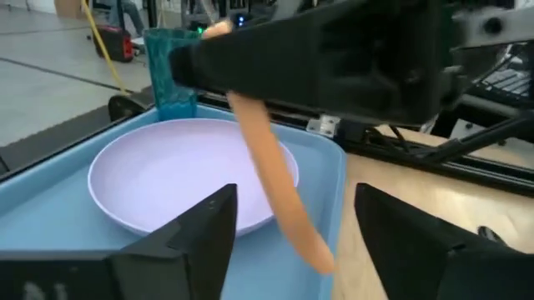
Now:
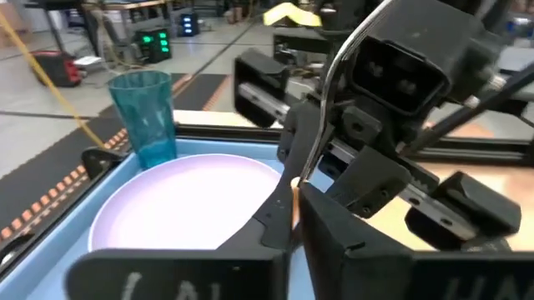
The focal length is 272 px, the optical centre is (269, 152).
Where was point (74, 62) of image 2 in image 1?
[131, 40]
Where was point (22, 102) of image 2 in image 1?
[79, 68]
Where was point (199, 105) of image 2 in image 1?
hidden
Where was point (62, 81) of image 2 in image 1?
[118, 55]
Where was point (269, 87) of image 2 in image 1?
moved
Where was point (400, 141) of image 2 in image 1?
moved
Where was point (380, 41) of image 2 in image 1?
moved
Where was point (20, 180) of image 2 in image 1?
[61, 134]
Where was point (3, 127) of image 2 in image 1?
[59, 86]
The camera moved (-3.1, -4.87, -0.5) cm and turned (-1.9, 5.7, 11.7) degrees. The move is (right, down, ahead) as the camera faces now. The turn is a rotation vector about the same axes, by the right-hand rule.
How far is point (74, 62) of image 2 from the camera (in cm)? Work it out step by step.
Same point in image 1: (131, 40)
Lens distortion: small
Corrected for the turn = (131, 40) rotated by (1.9, -5.7, -11.7) degrees = (70, 58)
Shift in x = 70 - 74 = -4 px, too small to triangulate
Estimated depth ≈ 328.0 cm
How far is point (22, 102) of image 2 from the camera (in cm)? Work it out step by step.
Same point in image 1: (79, 68)
Lens distortion: small
Corrected for the turn = (79, 68) rotated by (1.9, -5.7, -11.7) degrees = (18, 98)
Shift in x = 18 - 22 = -4 px, too small to triangulate
Estimated depth ≈ 283.3 cm
